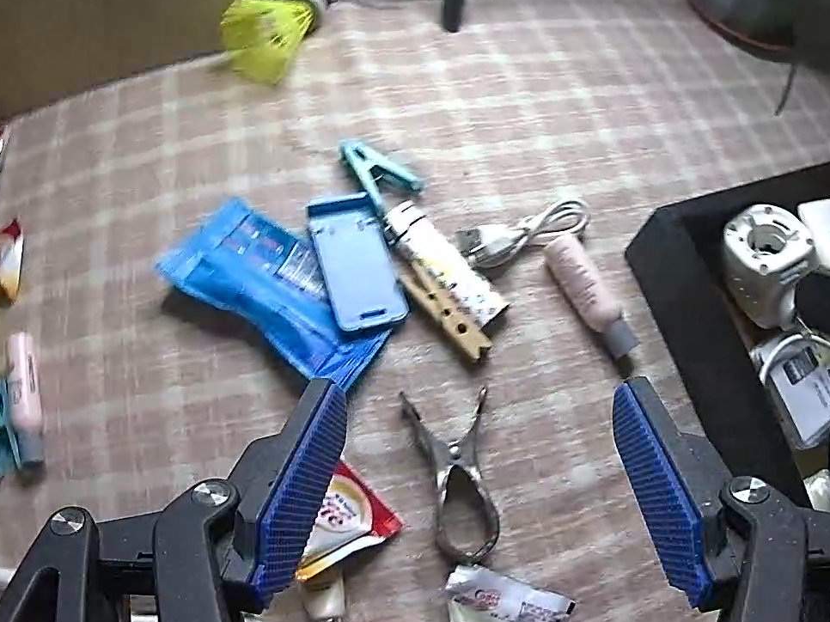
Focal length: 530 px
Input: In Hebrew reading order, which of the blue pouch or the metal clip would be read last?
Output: the blue pouch
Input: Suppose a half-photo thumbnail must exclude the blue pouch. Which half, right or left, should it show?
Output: right
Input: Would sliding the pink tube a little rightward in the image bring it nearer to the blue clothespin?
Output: no
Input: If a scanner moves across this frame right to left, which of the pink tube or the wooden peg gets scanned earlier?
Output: the pink tube
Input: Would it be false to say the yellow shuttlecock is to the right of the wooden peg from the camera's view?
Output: yes
